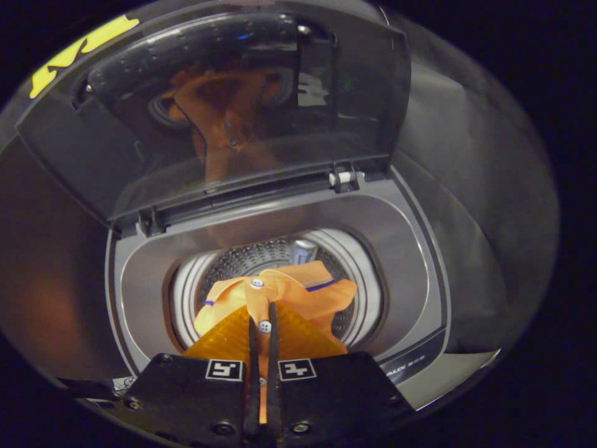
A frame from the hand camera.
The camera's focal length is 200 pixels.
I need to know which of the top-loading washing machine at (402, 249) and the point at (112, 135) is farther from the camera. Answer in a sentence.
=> Between the top-loading washing machine at (402, 249) and the point at (112, 135), the greater distance from the camera belongs to the top-loading washing machine at (402, 249).
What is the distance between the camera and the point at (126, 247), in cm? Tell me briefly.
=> The depth of the point at (126, 247) is 16.8 centimeters.
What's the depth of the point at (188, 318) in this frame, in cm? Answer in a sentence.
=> The point at (188, 318) appears at a camera distance of 19.7 centimeters.
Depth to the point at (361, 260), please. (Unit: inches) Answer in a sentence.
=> In camera coordinates, the point at (361, 260) has a depth of 9.2 inches.
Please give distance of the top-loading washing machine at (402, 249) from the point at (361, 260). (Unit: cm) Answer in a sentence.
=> The vector from the top-loading washing machine at (402, 249) to the point at (361, 260) has a length of 5.8 centimeters.
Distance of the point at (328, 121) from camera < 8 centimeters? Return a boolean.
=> False
